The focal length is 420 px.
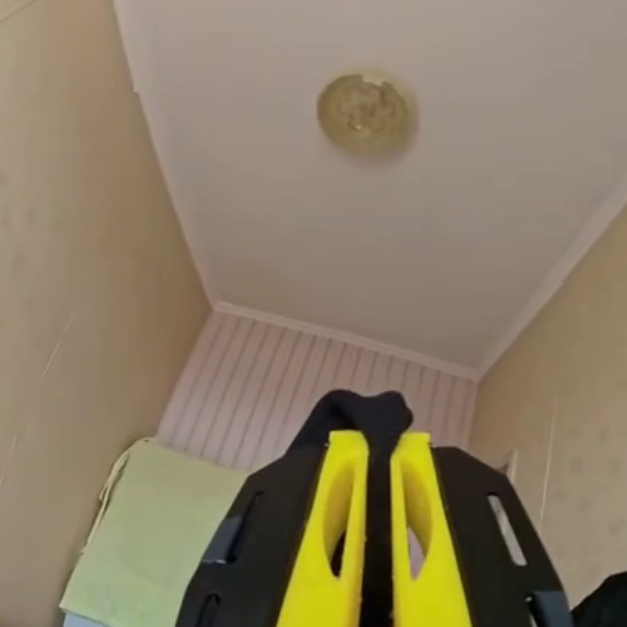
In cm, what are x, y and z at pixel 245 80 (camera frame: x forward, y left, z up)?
(190.8, 34.4, 112.3)

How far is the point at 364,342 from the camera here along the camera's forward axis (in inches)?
132.07

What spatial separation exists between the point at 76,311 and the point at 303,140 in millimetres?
1386

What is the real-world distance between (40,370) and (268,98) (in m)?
1.629

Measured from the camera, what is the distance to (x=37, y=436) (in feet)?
5.782

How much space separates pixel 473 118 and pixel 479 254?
2.729 ft

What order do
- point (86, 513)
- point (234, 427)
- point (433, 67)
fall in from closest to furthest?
point (433, 67) < point (86, 513) < point (234, 427)

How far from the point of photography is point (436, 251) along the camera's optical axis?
2393 millimetres

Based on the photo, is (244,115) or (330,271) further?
(330,271)

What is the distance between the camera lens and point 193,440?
2860 millimetres

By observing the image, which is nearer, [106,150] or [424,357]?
[106,150]

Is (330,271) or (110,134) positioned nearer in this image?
(110,134)

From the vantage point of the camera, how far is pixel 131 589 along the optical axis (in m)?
1.918

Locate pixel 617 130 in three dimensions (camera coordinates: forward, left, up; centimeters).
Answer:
(145.8, -122.7, 89.4)

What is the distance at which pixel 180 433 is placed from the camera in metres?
2.888

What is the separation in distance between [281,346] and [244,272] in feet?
2.179

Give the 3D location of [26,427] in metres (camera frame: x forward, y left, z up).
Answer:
(1.687, 1.369, -0.425)

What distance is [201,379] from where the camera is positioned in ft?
10.370

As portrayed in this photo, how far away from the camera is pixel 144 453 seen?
8.233 ft

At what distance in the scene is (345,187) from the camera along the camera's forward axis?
2.246 meters

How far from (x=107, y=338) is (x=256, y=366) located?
1254mm

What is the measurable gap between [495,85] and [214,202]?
1.699 metres

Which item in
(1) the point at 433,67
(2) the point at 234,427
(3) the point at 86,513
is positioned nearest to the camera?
(1) the point at 433,67
